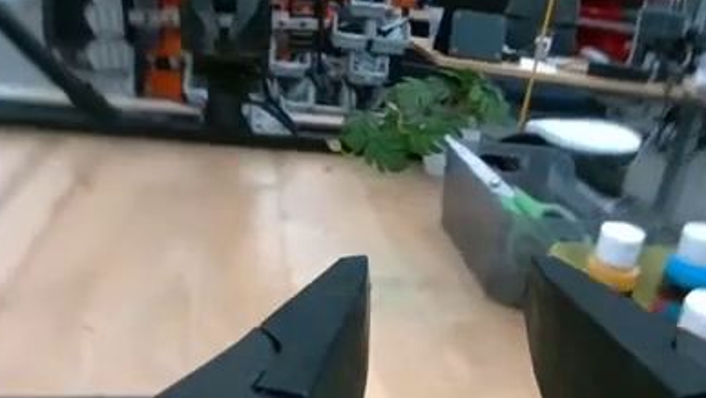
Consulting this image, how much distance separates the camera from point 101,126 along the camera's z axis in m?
0.635

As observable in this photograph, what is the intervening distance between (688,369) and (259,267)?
0.384 meters

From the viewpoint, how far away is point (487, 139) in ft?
1.959

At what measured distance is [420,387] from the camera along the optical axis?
0.341m

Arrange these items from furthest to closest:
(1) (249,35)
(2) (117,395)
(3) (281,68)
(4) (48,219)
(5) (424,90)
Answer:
1. (3) (281,68)
2. (5) (424,90)
3. (1) (249,35)
4. (4) (48,219)
5. (2) (117,395)

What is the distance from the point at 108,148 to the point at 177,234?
20.0 centimetres

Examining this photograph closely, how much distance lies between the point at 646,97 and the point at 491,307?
1431 millimetres

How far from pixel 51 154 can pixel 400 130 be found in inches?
13.34

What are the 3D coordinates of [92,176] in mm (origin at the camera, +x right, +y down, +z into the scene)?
(-231, -21, 536)

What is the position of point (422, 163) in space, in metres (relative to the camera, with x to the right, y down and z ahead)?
(0.083, -0.043, 0.703)

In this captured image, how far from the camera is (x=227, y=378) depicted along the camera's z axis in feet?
0.210

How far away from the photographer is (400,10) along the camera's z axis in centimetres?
153.3

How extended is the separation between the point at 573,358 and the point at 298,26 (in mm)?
1547

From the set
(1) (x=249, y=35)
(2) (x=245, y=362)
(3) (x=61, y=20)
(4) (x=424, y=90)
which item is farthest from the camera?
(3) (x=61, y=20)

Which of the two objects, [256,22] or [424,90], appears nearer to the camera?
[256,22]

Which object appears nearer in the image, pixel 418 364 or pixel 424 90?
pixel 418 364

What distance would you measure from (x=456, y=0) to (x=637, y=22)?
1164mm

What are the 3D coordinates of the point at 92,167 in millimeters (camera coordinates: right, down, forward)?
(-241, -30, 558)

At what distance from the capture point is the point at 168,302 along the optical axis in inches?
14.95

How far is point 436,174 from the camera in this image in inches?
26.56

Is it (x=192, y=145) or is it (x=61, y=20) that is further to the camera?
(x=61, y=20)

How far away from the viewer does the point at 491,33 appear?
1.590 m

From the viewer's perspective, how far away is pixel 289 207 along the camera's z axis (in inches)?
21.11
